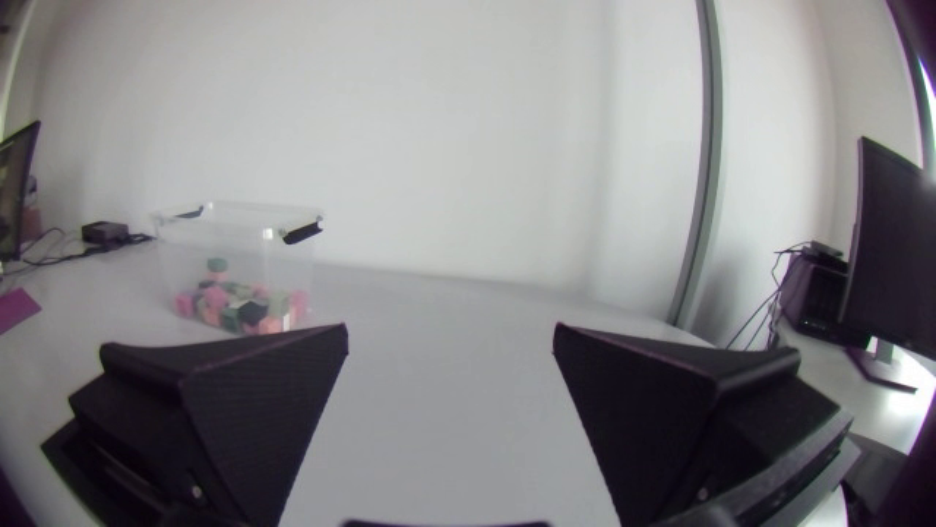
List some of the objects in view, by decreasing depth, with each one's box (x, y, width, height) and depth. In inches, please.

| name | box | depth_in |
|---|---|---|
| colorful block | [290, 290, 19, 34] | 19.1 |
| colorful block | [269, 291, 21, 27] | 16.2 |
| colorful block | [257, 316, 25, 19] | 16.0 |
| colorful block | [221, 307, 20, 27] | 15.8 |
| colorful block | [197, 299, 24, 27] | 15.6 |
| colorful block | [238, 302, 30, 24] | 15.6 |
| colorful block | [174, 291, 22, 27] | 15.4 |
| colorful block | [203, 285, 25, 27] | 15.2 |
| clear plastic container | [152, 202, 171, 133] | 14.5 |

